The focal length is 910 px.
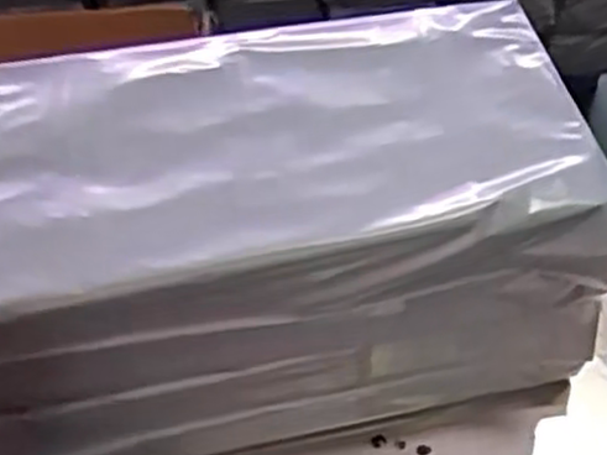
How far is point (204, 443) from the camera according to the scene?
0.66 meters

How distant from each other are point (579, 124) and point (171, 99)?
0.27 metres

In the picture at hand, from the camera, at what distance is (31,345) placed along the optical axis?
53.7 cm

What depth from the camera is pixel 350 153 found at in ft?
1.89

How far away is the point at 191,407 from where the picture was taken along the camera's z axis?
2.050 ft

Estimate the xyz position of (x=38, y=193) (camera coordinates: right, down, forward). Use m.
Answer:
(-0.163, -0.021, 0.564)

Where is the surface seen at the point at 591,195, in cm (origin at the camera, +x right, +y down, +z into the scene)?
(17.8, -1.9, 56.1)

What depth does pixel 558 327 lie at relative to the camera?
65.4cm

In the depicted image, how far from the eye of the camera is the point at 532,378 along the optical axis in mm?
689

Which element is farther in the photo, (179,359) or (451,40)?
(451,40)

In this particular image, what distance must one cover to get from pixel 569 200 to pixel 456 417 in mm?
233

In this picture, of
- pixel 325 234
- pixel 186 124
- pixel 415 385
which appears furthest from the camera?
pixel 415 385

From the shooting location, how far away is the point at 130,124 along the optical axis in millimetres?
597

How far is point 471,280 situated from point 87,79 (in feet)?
0.96

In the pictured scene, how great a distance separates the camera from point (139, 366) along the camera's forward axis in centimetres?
58.1

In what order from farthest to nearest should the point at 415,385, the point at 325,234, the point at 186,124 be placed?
the point at 415,385 > the point at 186,124 > the point at 325,234

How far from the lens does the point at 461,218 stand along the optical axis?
0.54 metres

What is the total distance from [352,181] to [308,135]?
1.95 inches

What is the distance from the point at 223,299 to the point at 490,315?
0.631 ft

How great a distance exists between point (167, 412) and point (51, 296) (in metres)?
0.15

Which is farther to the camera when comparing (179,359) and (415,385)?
(415,385)

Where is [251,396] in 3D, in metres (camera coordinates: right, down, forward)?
(-0.036, 0.117, 0.635)

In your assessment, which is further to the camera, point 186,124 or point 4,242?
point 186,124
